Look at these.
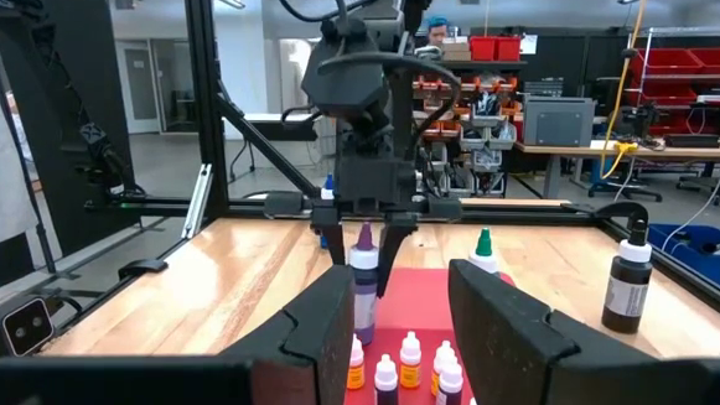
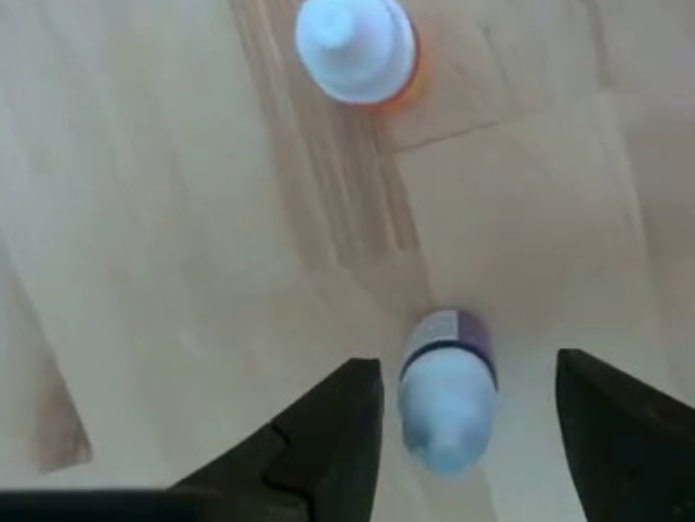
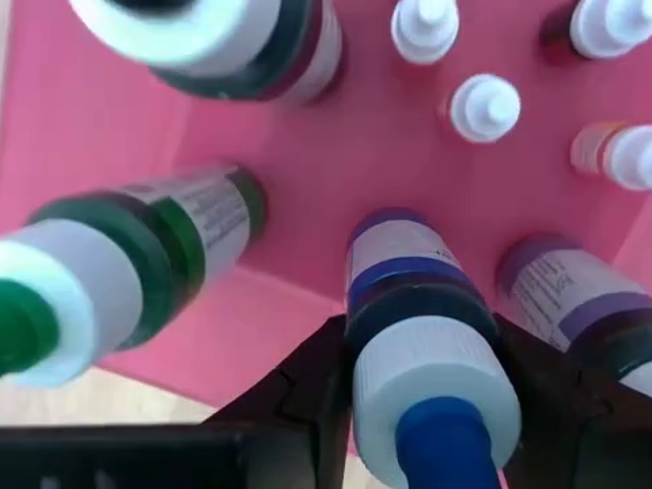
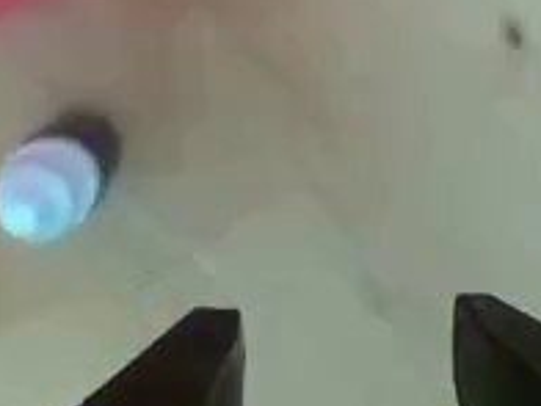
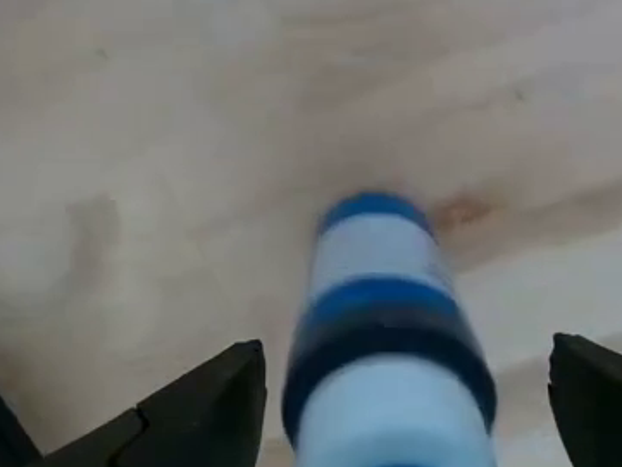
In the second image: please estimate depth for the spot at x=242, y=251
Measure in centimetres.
The spot at x=242, y=251 lies at roughly 13.4 cm from the camera.
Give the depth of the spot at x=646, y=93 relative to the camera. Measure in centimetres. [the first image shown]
The depth at the spot at x=646, y=93 is 325.8 cm.
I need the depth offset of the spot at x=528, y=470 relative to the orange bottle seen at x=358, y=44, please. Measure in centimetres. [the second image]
The spot at x=528, y=470 sits deeper in the scene than the orange bottle seen at x=358, y=44, by 4.9 cm.
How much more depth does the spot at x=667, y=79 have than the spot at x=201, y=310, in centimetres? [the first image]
The depth gap between the spot at x=201, y=310 and the farther spot at x=667, y=79 is 271.8 cm.
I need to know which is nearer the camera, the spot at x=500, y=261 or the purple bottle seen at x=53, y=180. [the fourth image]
Comparing the spot at x=500, y=261 and the purple bottle seen at x=53, y=180, the smaller distance from the camera belongs to the purple bottle seen at x=53, y=180.
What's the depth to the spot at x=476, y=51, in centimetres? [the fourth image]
The estimated depth of the spot at x=476, y=51 from the camera is 18.5 cm.
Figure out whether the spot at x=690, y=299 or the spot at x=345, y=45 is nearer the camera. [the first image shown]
Looking at the spot at x=345, y=45 and the spot at x=690, y=299, what sits nearer the lens is the spot at x=345, y=45.
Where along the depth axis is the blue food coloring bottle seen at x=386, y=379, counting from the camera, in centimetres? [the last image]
The image puts the blue food coloring bottle seen at x=386, y=379 at a depth of 8.3 cm.
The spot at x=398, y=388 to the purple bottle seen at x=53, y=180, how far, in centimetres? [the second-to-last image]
The vector from the spot at x=398, y=388 to the purple bottle seen at x=53, y=180 has a length of 9.5 cm.
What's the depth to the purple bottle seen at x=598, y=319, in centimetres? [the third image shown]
The purple bottle seen at x=598, y=319 is at a depth of 10.2 cm.
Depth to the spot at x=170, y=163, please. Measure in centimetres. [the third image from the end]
From the lens, the spot at x=170, y=163 is about 17.0 cm away.
